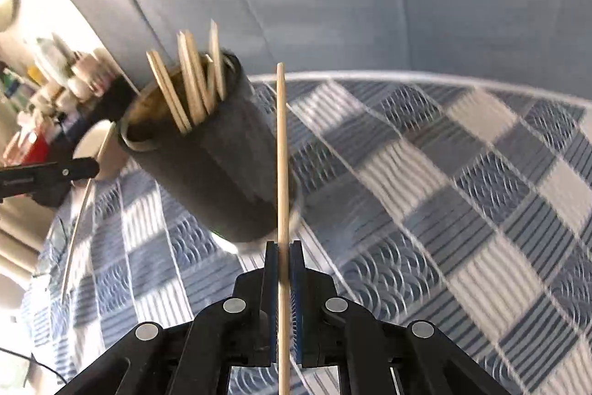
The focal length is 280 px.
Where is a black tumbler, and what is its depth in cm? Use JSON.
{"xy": [218, 170], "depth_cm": 18.4}
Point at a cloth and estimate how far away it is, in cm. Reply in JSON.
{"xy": [488, 214], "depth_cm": 21.2}
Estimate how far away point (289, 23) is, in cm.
33.3
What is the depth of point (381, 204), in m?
0.259
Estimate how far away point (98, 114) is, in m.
0.521
